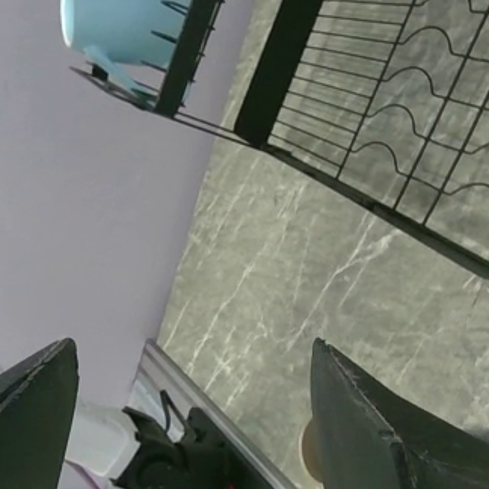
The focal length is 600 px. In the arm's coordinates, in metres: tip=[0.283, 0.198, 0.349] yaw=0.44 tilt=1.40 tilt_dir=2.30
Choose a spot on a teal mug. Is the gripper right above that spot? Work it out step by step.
Teal mug: at (121, 8)
Where the gripper would land: right of the picture
Error right in the picture ≈ -0.207 m
Error up in the picture ≈ 0.318 m
Picture right, in the arm's axes = (cos(yaw), sin(yaw)) = (cos(0.44), sin(0.44)) = (0.905, 0.426)
Picture up, in the arm's axes = (-sin(yaw), cos(yaw)) = (-0.426, 0.905)
Move = error right × picture right + error up × picture up = -0.207 × (0.905, 0.426) + 0.318 × (-0.426, 0.905) = (-0.323, 0.200) m
New position = tip + move = (0.283, 0.198) + (-0.323, 0.200) = (-0.040, 0.398) m
Distance to move = √((-0.323)² + 0.200²) = 0.380 m
Lined up (within 0.02 m)? 0.380 ≥ 0.02, so no
